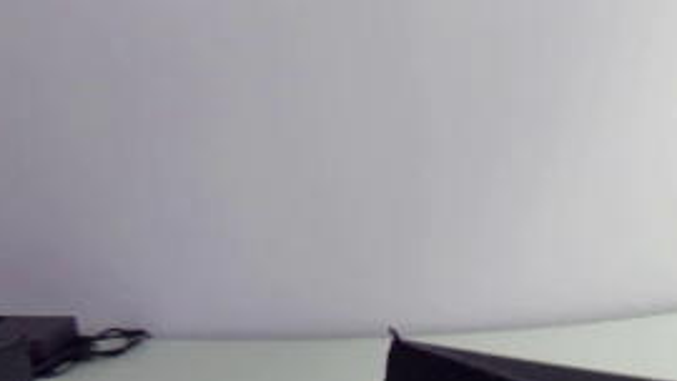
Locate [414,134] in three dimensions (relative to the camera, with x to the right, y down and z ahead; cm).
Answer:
(10.7, -7.7, 78.5)

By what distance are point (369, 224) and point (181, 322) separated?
33.4cm

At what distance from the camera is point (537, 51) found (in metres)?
0.75

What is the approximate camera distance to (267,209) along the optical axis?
817mm

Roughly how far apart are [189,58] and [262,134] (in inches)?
5.99

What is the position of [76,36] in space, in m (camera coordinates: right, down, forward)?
(-0.392, -0.242, 0.784)

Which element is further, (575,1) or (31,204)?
(31,204)

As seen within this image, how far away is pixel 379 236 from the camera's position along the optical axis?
0.81 m

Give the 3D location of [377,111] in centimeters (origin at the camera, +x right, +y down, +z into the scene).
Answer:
(5.6, -10.8, 78.4)

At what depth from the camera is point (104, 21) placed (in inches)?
30.66

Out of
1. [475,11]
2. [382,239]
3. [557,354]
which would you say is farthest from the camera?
[382,239]

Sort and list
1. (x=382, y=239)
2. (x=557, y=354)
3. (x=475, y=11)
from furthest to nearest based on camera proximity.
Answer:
(x=382, y=239)
(x=475, y=11)
(x=557, y=354)

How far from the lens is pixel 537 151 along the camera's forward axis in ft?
2.54

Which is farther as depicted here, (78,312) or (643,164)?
(78,312)

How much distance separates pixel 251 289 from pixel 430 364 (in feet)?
2.50

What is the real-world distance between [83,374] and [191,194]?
12.20 inches

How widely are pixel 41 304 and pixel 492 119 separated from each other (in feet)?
2.59

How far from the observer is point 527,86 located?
2.497 feet

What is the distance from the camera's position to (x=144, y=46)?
0.79 m

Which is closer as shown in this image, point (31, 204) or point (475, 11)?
point (475, 11)

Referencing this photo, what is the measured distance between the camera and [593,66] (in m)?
0.75

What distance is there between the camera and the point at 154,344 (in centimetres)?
83.0

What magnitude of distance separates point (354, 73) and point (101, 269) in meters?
0.50
